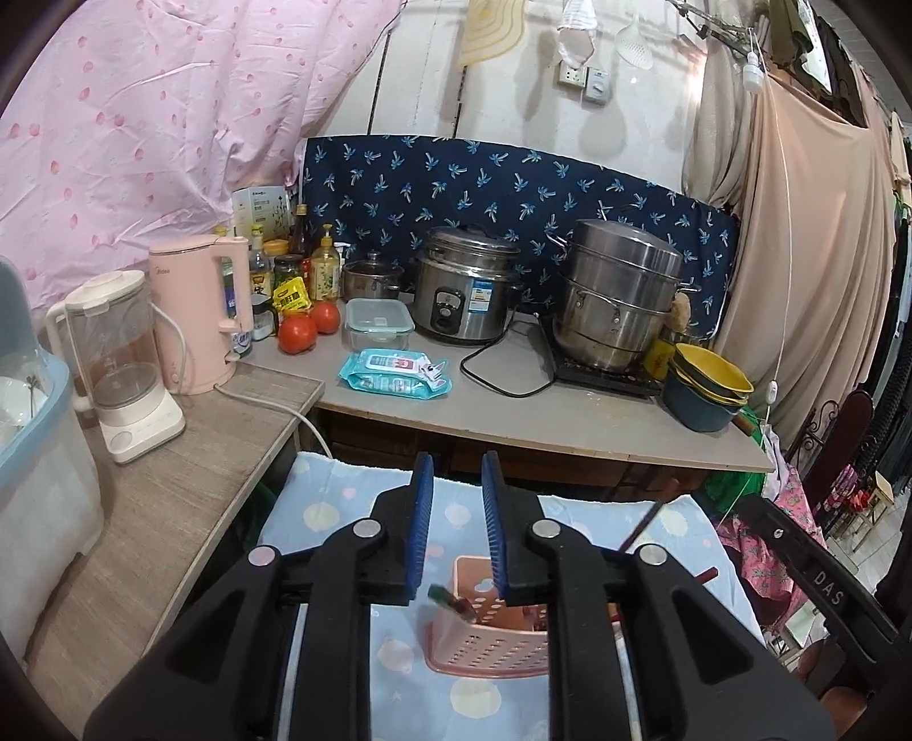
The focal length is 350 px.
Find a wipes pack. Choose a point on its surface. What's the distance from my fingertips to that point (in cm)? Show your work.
Where the fingertips would meet: at (456, 461), depth ≈ 13.1 cm
Wipes pack: at (406, 374), depth ≈ 61.8 cm
Forward = object depth - fingertip depth = 61.8 - 13.1 = 48.7 cm
Right of the fingertips ≈ -8.8 cm
Down from the fingertips ≈ -2.7 cm
Straight-line distance = √(forward² + right² + down²) = √(48.7² + (-8.8)² + (-2.7)²) = 49.6 cm
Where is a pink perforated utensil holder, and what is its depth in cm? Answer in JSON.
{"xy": [501, 647], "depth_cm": 20.2}
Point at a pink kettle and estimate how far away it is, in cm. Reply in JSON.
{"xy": [185, 268], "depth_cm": 37.9}
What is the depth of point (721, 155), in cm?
74.0
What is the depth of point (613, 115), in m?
0.845
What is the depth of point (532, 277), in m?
1.049
